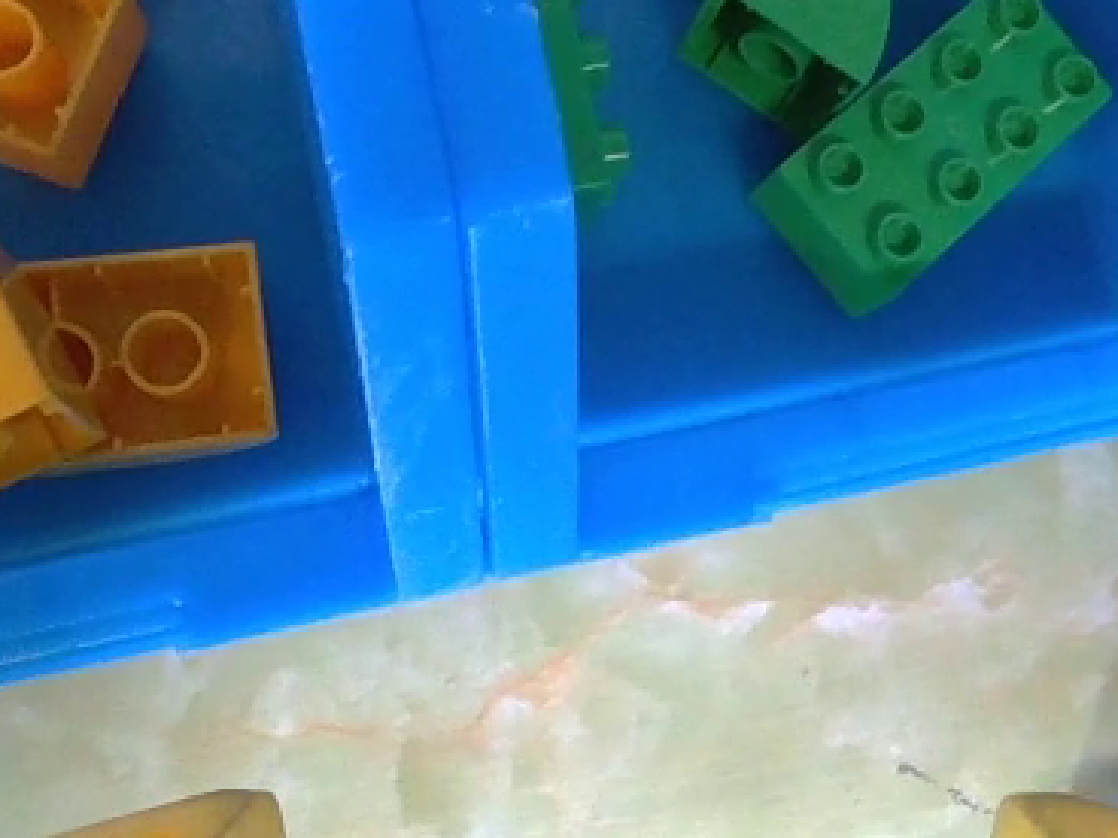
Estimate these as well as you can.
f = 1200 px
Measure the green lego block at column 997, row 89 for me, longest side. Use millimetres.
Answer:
65 mm
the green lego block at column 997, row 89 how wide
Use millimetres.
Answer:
30 mm
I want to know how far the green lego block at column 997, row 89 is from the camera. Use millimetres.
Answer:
222 mm
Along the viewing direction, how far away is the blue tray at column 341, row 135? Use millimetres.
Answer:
109 mm
